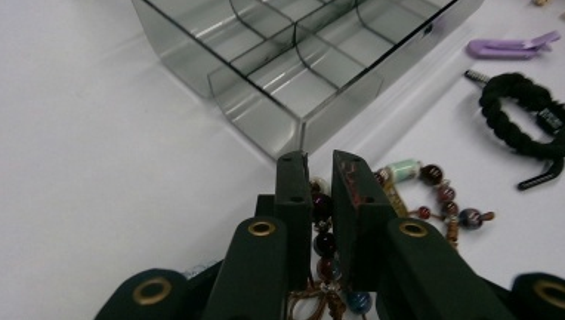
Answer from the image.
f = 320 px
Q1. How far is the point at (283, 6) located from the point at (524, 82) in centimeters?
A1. About 25.0 cm apart.

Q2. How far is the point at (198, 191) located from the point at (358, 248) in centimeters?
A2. About 17.2 cm apart.

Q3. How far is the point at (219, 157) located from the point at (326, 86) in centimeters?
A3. About 12.4 cm apart.

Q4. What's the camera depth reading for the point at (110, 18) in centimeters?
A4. I'd say 32.0 cm.

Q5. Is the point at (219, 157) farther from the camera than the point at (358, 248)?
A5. Yes.

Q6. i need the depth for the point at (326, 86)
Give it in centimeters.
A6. Depth: 30.1 cm.

